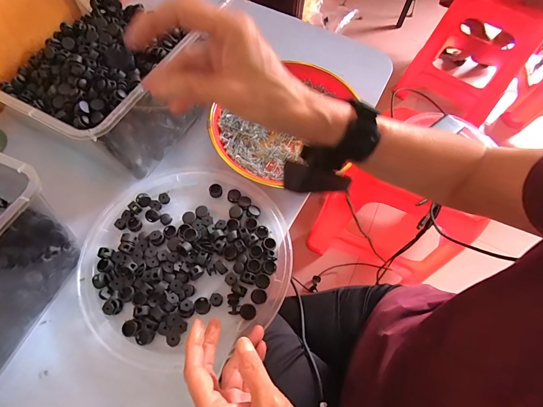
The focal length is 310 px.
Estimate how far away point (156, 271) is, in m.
0.351
